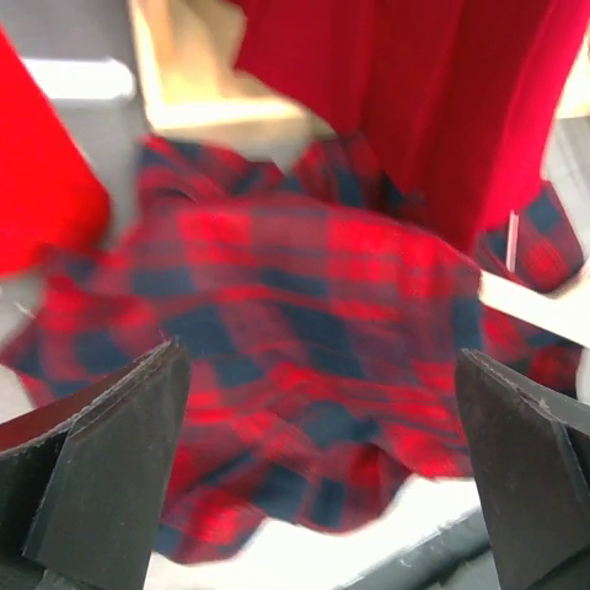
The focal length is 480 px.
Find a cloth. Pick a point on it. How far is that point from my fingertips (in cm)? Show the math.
Where the fingertips would meet: at (320, 356), depth ≈ 14.9 cm
Cloth: at (321, 439), depth ≈ 40.3 cm
Ahead = object depth - fingertip depth = 40.3 - 14.9 = 25.4 cm
Right of the fingertips ≈ -0.5 cm
Down from the fingertips ≈ 10.0 cm
Total distance = sqrt(ahead^2 + right^2 + down^2) = sqrt(25.4^2 + (-0.5)^2 + 10.0^2) = 27.3 cm
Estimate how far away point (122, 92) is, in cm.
47.1
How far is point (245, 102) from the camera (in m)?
0.451
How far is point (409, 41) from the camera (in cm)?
32.4
